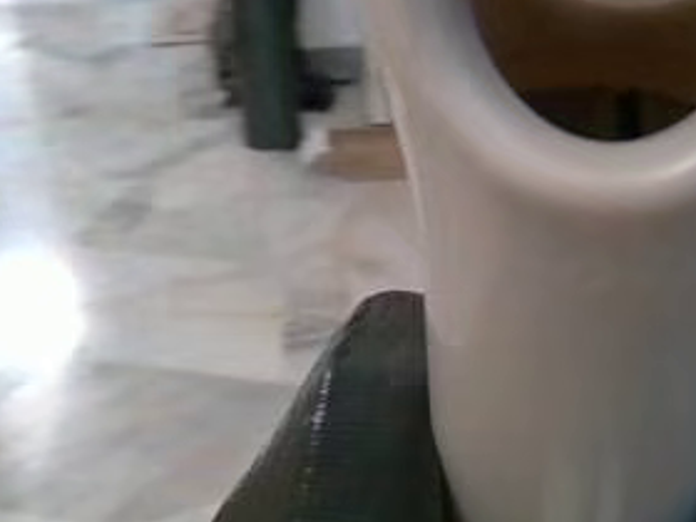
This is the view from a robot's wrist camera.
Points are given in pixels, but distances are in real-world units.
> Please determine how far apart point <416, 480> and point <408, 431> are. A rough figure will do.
around 4 mm
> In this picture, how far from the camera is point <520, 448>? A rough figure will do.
around 63 mm
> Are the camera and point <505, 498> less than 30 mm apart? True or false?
false
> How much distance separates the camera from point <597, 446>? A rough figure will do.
around 61 mm
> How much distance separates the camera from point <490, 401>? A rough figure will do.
around 62 mm
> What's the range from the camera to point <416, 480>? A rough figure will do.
around 66 mm
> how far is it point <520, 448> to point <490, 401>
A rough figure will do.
around 4 mm
